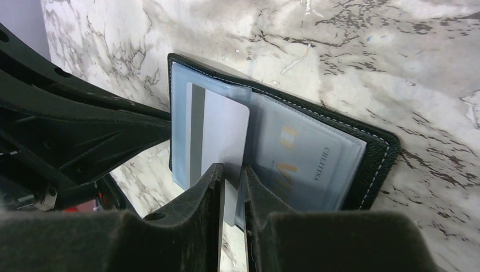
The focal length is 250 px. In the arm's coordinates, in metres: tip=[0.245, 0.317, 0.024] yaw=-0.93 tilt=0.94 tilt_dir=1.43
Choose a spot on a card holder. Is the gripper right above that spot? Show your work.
Card holder: pixel (375, 141)
Spot straight below the gripper: (232, 168)
Offset right in the image ≈ 0.074 m
Offset up in the image ≈ 0.029 m
Image right, in the arm's axes = (cos(yaw), sin(yaw)) = (cos(-0.93), sin(-0.93)) = (0.598, -0.802)
Image up, in the arm's axes = (-sin(yaw), cos(yaw)) = (0.802, 0.598)
Move = offset right · image right + offset up · image up = 0.074 · (0.598, -0.802) + 0.029 · (0.802, 0.598) = (0.068, -0.042) m
Goal = tip + move = (0.245, 0.317) + (0.068, -0.042) = (0.313, 0.275) m
Distance to move = √(0.068² + (-0.042)²) = 0.080 m
Lined up (within 0.02 m)? 0.080 ≥ 0.02, so no
